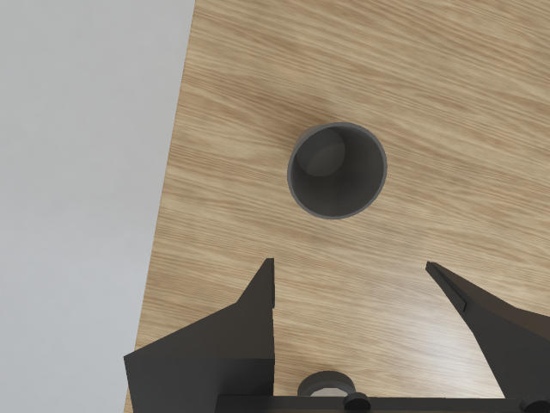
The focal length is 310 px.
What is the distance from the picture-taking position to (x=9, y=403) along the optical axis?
5.428 ft

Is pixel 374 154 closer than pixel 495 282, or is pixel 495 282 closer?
pixel 374 154

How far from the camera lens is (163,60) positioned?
3.524 feet

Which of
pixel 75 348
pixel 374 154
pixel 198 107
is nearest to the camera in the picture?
pixel 374 154

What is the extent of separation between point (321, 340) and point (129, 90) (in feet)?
3.495

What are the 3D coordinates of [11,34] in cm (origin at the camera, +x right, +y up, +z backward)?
(-87.1, 56.7, -103.3)

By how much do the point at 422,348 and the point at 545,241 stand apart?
21.6 cm

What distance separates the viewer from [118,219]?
1287 millimetres

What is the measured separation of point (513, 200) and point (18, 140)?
148.4 centimetres

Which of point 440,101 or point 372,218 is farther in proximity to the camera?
point 372,218

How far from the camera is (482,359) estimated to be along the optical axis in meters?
0.470

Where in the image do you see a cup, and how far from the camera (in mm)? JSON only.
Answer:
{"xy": [336, 169], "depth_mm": 351}

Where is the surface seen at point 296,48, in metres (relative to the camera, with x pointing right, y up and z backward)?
(0.022, 0.156, -0.309)

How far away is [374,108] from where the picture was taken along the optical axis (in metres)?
0.332

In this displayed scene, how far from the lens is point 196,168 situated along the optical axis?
350 millimetres

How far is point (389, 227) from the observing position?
384 mm

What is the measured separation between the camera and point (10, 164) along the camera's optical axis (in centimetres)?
119.1

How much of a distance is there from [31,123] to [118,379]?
1.285 m
